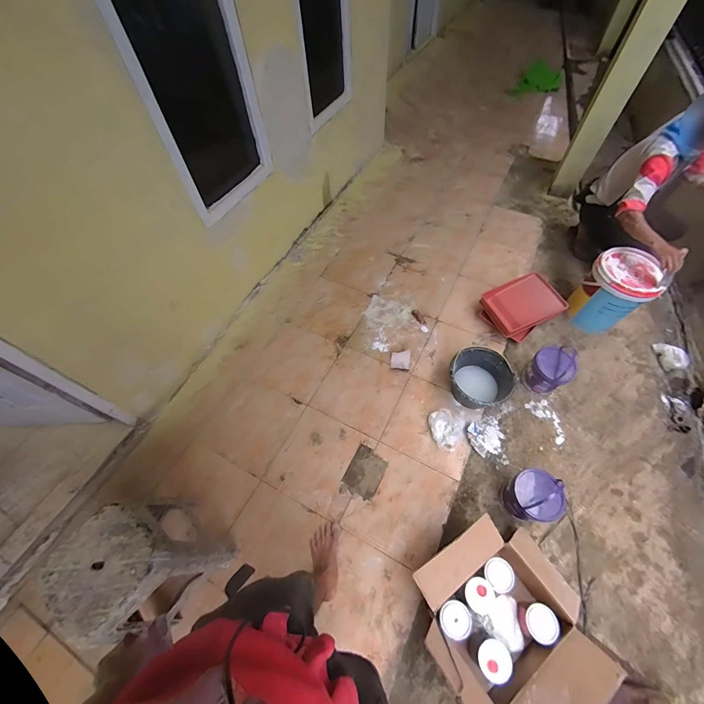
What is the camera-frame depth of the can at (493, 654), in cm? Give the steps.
Edge pixels: (475, 631), (507, 682)
Actual span across the view ≈ 19.5 cm
Apparent span = sqrt((507 - 475)^2 + (682 - 631)^2) = 60 px
Focal length ≈ 320 px
Distance from the camera = focal length * actual span / apparent span = 320 * 19.5 / 60 = 104.0 cm
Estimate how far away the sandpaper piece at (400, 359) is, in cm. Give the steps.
Edge pixels: (404, 350), (405, 371)
Actual span across the view ≈ 11.3 cm
Apparent span = sqrt((405 - 404)^2 + (371 - 350)^2) = 21 px
Distance from the camera = focal length * actual span / apparent span = 320 * 11.3 / 21 = 172.2 cm
